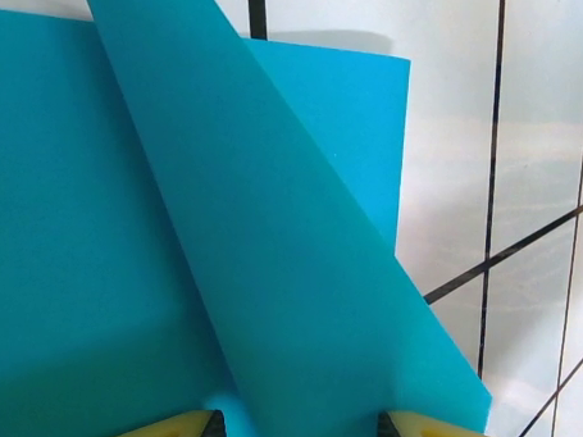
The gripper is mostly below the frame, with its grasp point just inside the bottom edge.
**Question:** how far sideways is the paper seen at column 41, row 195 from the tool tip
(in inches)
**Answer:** Probably 1.4 inches left.

